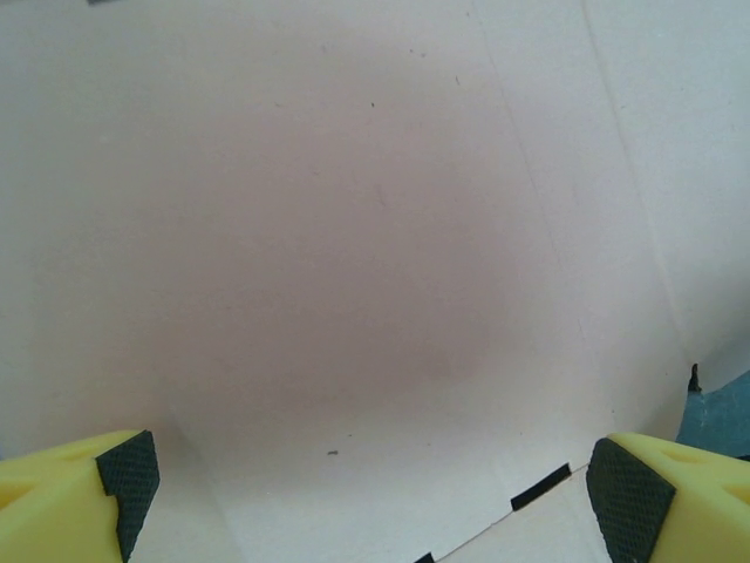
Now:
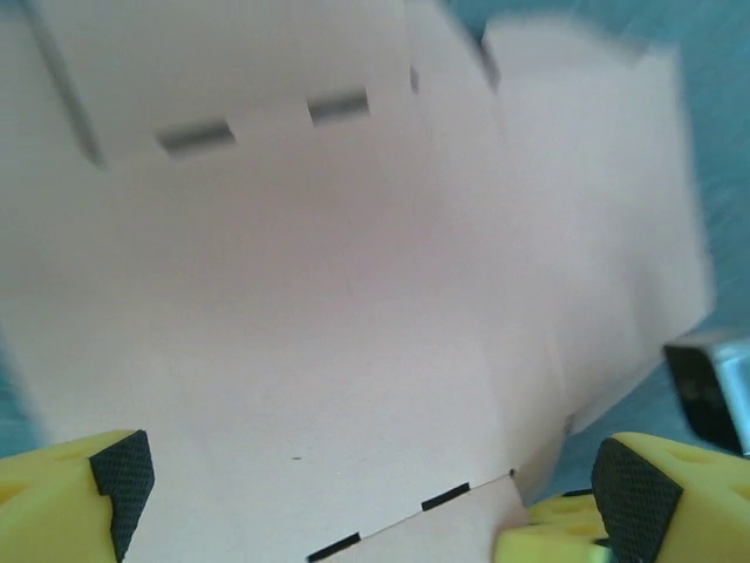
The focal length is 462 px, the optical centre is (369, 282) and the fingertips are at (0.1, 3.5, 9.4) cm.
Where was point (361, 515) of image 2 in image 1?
[434, 525]
